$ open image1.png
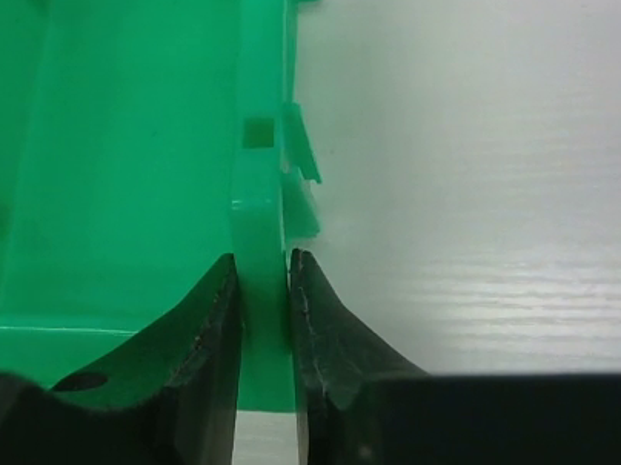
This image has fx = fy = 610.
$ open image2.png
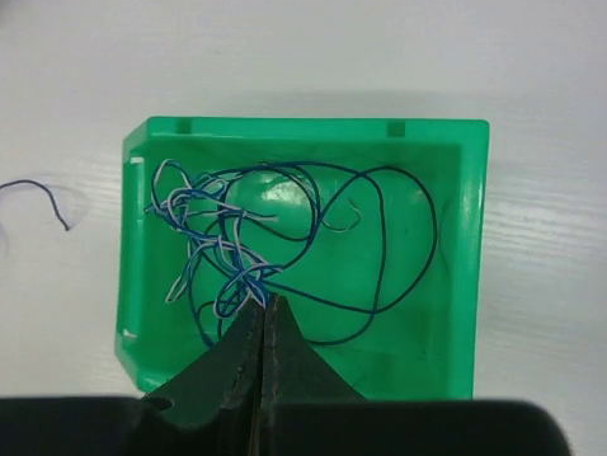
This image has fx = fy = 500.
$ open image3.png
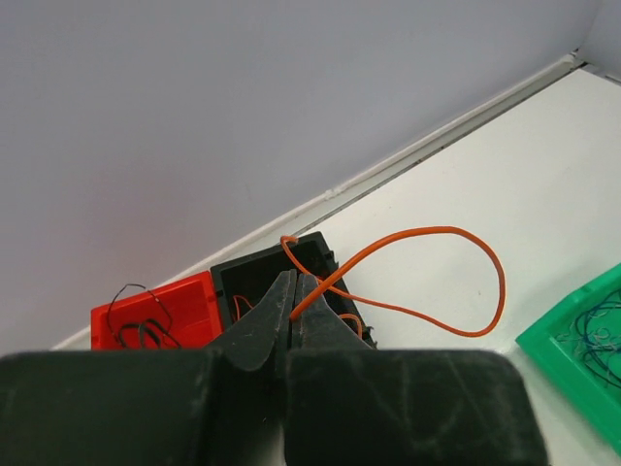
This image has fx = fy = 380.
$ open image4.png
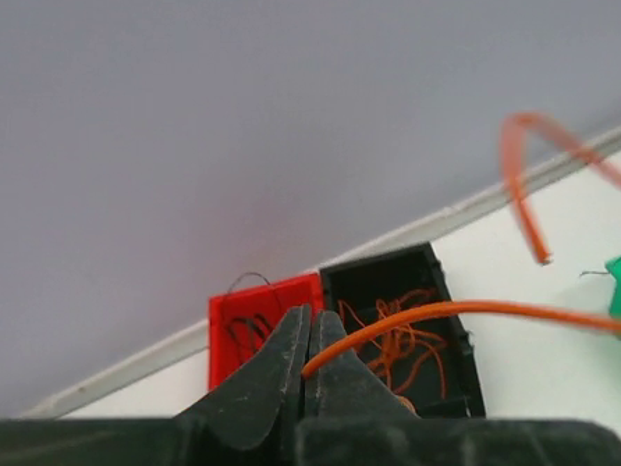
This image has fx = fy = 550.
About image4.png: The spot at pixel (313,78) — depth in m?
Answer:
0.525
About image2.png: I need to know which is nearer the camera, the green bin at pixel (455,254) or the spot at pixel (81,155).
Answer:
green bin at pixel (455,254)
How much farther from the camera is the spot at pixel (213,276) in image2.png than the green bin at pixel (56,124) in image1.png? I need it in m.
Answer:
0.069
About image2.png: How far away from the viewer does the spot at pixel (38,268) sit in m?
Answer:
0.312
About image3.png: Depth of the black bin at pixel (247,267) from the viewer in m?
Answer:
0.386
